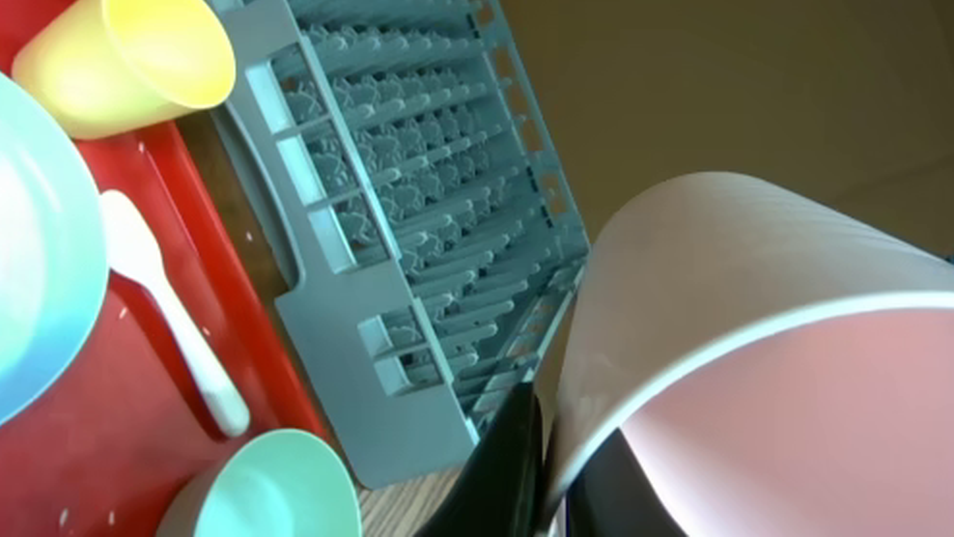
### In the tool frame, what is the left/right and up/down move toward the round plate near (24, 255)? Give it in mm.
Go 253 mm to the left and 85 mm down.

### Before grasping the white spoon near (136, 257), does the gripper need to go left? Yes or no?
Yes

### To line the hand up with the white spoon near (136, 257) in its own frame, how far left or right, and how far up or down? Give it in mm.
In the gripper frame, pointing the fingers straight at the white spoon near (136, 257) calls for a shift of 231 mm to the left and 110 mm down.

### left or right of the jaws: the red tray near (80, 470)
From what I can see, left.

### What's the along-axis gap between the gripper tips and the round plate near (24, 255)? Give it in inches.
7.0 in or so.

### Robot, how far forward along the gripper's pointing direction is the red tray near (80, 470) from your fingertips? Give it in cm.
About 13.2 cm.

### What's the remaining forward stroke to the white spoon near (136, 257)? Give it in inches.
About 8.5 in, forward only.

